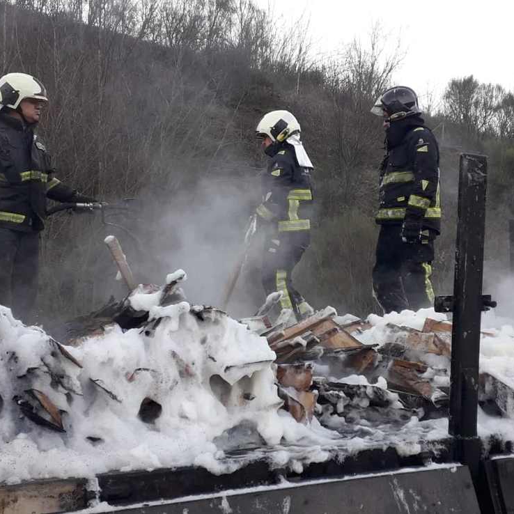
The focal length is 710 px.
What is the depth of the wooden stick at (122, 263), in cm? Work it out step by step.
Edges: (108, 235), (133, 289)
Actual size: about 31.7 cm
Apparent size = sqrt((133 - 108)^2 + (289 - 235)^2) = 60 px
Distance from the camera = focal length * actual size / apparent size = 710 * 31.7 / 60 = 375.1 cm
